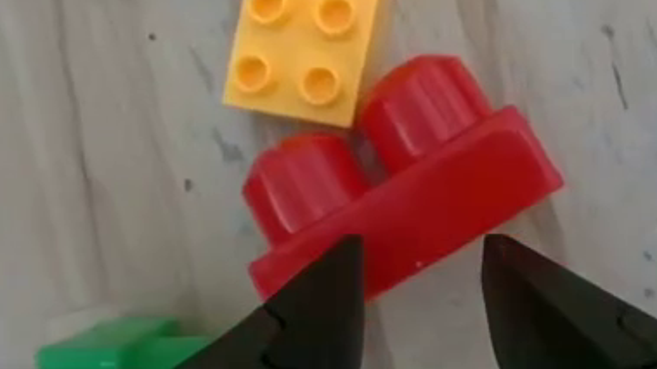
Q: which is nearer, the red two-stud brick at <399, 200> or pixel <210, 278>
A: the red two-stud brick at <399, 200>
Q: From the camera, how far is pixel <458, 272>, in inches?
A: ~5.1 in
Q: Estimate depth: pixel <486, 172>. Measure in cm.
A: ~10.8 cm
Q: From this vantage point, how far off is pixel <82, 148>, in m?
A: ~0.151 m
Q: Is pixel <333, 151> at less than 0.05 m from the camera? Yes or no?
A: no
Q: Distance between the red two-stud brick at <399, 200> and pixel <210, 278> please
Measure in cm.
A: ~5.8 cm
